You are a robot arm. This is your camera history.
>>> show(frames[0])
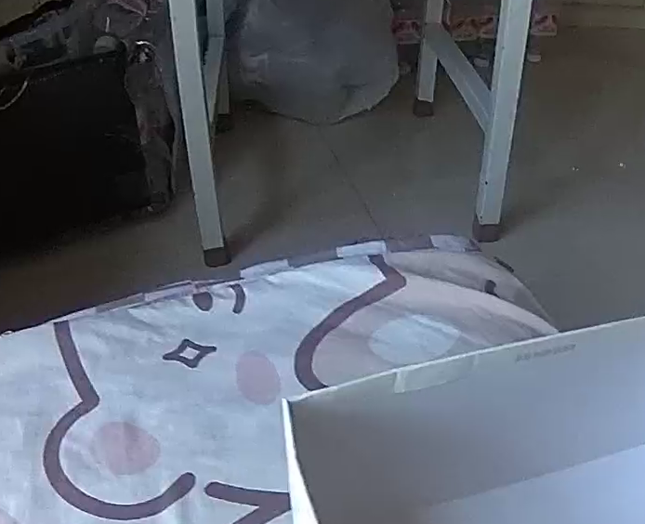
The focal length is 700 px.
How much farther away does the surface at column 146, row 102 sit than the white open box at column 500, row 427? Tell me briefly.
I'd say 501 mm.

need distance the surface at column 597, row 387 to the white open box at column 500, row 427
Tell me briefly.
Around 59 mm.

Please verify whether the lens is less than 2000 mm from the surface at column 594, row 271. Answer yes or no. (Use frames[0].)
Yes.

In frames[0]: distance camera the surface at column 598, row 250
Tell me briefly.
It's 843 mm away.

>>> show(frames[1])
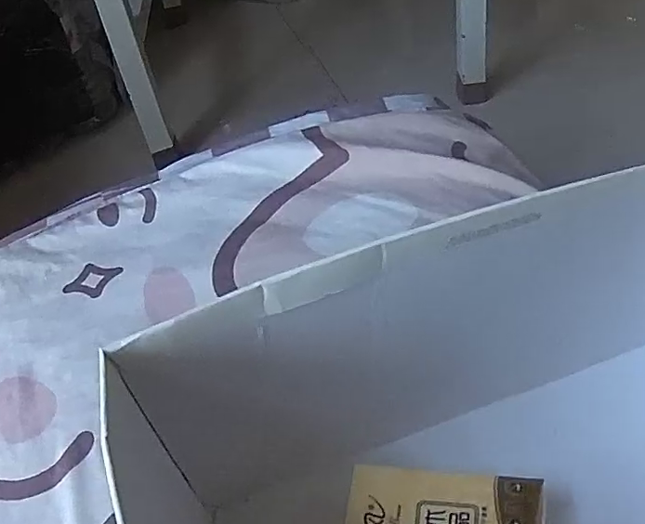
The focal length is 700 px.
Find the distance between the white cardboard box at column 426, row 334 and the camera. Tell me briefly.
Roughly 244 mm.

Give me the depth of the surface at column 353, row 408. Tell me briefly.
About 260 mm.

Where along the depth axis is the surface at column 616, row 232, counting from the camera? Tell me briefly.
240 mm.

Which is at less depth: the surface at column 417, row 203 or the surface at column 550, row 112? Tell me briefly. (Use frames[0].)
The surface at column 417, row 203 sits closer.

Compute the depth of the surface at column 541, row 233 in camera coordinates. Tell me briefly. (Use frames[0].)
Roughly 874 mm.

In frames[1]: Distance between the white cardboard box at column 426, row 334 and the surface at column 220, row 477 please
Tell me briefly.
They're about 97 mm apart.

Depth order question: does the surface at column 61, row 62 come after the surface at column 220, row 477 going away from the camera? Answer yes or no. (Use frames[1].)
Yes.

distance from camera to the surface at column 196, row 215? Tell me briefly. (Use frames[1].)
414 mm from the camera.

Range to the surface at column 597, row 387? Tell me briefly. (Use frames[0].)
About 346 mm from the camera.

